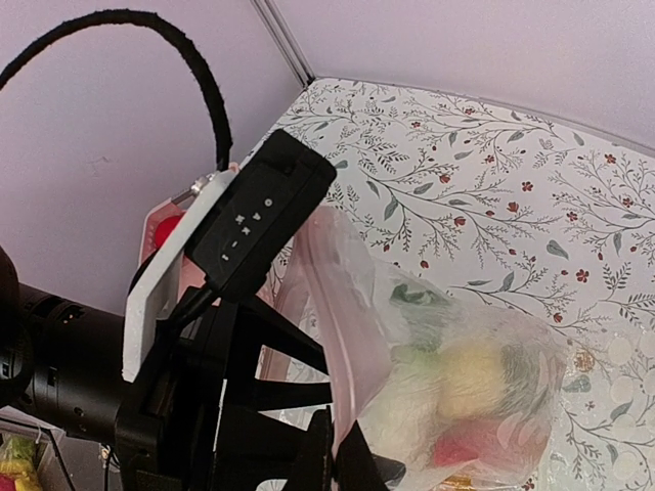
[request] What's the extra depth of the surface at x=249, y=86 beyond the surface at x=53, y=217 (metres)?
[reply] 0.211
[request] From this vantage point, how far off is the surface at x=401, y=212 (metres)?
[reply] 0.468
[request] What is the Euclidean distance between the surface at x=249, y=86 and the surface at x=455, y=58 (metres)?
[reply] 0.422
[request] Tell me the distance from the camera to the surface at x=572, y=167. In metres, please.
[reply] 0.394
